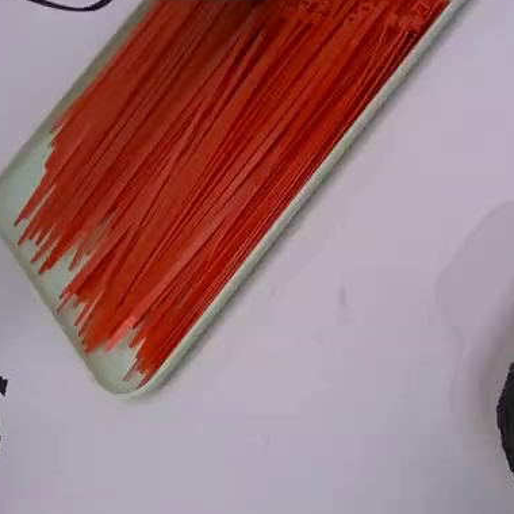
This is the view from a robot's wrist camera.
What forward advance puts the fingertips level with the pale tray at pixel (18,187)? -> 340 mm
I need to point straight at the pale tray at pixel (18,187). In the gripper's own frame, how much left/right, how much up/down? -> left: 198 mm and down: 112 mm
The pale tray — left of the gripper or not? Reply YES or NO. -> YES
